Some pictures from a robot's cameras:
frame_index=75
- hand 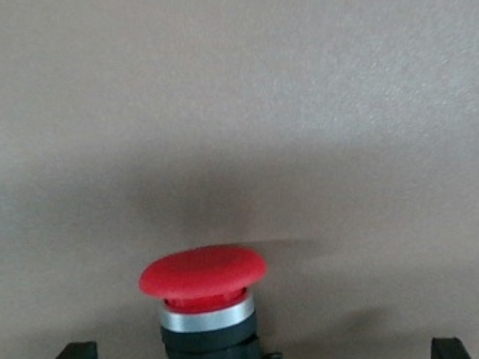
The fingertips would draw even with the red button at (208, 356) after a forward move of 9 millimeters.
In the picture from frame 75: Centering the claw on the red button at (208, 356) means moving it 18 millimeters left and 7 millimeters down.
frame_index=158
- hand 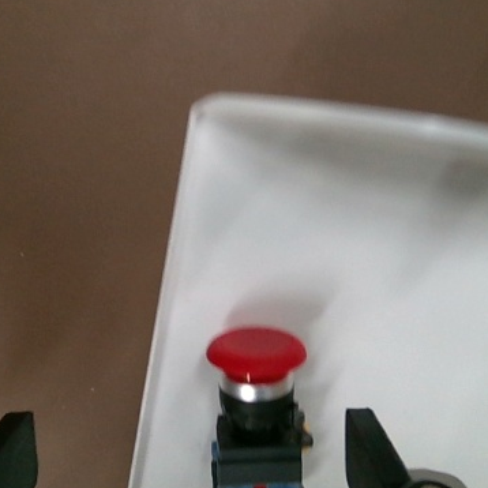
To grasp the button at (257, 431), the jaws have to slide right.
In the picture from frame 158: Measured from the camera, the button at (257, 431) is 217 millimeters away.
